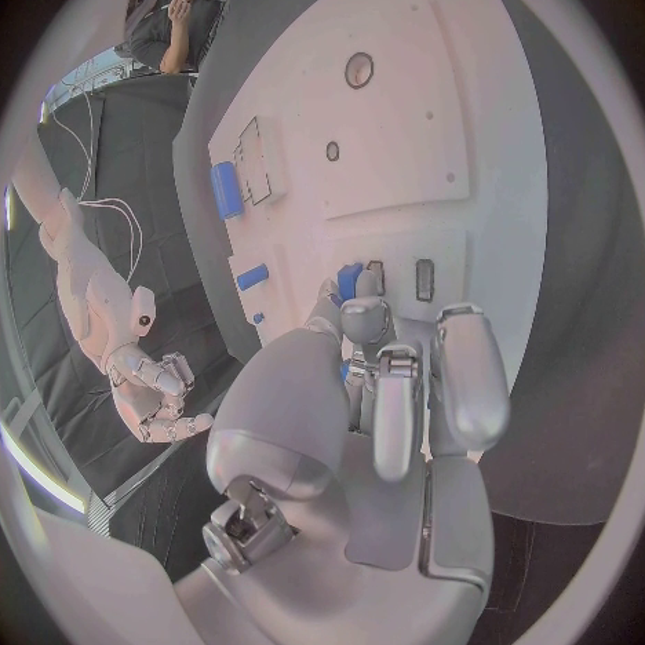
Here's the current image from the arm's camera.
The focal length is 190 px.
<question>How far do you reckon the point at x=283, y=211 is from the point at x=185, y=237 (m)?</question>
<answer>1.010 m</answer>
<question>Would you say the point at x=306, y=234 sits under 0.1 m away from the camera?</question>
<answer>No</answer>
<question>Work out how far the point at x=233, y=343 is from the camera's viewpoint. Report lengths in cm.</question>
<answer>55.4 cm</answer>
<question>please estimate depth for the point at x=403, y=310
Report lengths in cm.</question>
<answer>13.1 cm</answer>
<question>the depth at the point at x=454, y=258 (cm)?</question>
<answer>9.3 cm</answer>
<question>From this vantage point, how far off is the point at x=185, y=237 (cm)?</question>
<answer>83.2 cm</answer>
